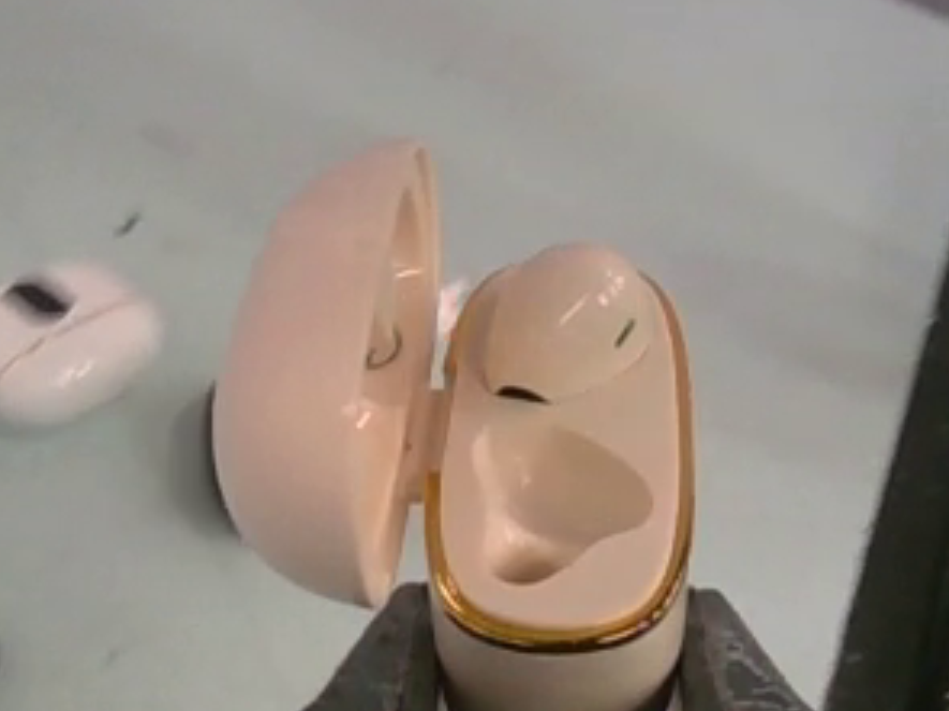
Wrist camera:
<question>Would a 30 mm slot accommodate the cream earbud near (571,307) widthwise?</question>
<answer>Yes.</answer>
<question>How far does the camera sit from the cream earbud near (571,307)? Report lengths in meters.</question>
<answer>0.127 m.</answer>
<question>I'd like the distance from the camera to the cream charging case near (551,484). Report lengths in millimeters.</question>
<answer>121 mm.</answer>
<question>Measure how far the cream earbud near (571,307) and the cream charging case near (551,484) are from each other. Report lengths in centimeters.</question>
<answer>1.7 cm.</answer>
